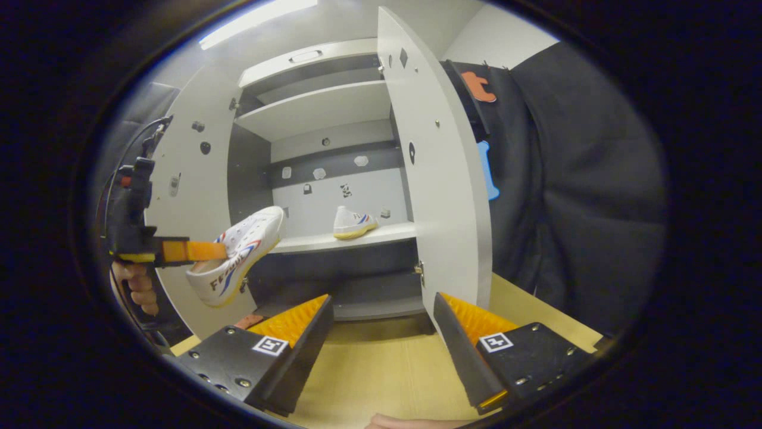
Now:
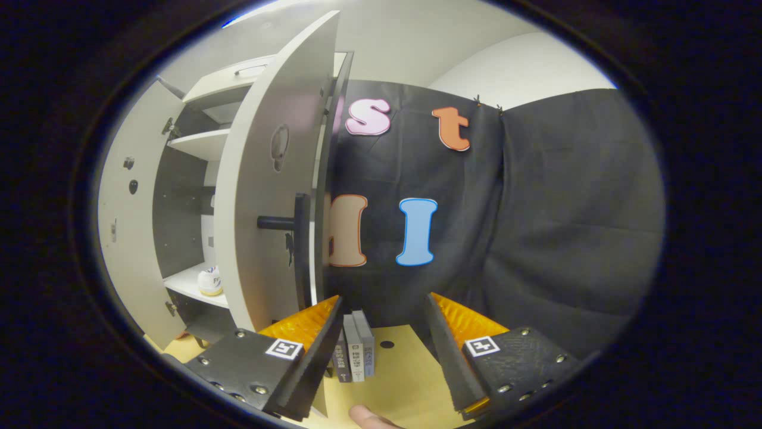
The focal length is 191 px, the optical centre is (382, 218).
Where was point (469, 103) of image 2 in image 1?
[480, 67]
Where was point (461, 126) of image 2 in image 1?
[482, 84]
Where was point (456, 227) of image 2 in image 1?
[511, 165]
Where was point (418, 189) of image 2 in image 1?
hidden
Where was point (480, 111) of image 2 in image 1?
[492, 72]
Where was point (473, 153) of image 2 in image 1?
[501, 103]
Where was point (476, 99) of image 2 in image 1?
[484, 63]
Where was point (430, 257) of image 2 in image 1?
[497, 192]
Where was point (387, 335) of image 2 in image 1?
hidden
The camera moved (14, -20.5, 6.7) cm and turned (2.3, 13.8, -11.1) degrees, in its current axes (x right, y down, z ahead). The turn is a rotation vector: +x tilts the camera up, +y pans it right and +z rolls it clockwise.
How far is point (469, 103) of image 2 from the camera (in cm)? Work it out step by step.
Match in image 1: (480, 67)
Lens distortion: too large to triangulate
Estimated depth: about 86.5 cm
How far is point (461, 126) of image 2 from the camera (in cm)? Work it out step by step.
Match in image 1: (482, 84)
Lens distortion: too large to triangulate
Estimated depth: about 84.6 cm
